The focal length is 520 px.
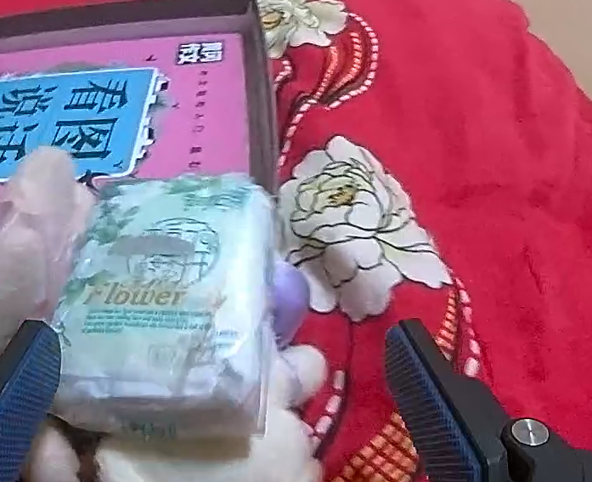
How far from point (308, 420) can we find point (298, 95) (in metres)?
0.182

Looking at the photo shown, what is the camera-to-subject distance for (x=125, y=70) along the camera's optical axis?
0.319 metres

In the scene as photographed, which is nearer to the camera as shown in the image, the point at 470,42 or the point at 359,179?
the point at 359,179

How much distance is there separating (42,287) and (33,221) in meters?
0.016

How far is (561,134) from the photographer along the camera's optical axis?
0.968 ft

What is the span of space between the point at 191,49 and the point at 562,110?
0.844 feet

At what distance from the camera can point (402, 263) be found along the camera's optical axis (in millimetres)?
196

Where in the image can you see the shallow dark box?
[261, 89]

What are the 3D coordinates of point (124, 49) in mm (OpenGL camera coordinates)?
(-120, 135, -341)

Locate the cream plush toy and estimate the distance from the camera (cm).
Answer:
(209, 471), 12.1 cm

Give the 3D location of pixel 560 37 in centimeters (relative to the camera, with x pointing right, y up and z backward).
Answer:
(25.4, 18.0, -42.0)

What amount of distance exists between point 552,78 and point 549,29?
139mm

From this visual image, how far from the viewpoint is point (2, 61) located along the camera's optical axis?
331mm

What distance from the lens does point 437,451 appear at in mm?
91

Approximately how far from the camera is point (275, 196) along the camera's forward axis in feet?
0.642

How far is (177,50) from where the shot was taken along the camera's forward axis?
339 millimetres

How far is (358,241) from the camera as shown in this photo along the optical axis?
0.665ft

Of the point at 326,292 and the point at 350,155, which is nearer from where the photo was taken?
the point at 326,292

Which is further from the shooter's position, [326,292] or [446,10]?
[446,10]
